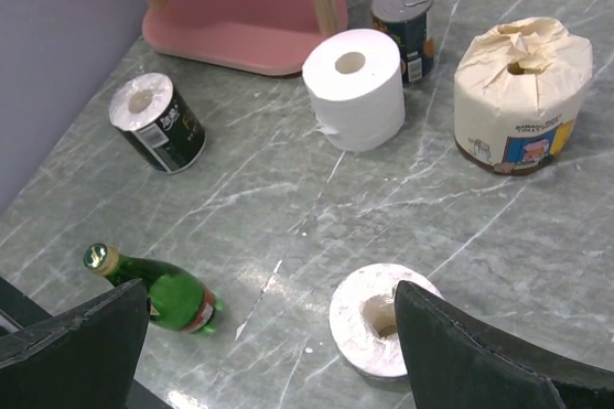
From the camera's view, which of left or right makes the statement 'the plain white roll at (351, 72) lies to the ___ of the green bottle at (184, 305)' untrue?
left

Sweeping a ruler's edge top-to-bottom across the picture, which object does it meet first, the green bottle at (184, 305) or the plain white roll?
the plain white roll

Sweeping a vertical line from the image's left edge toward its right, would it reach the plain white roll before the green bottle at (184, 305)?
no

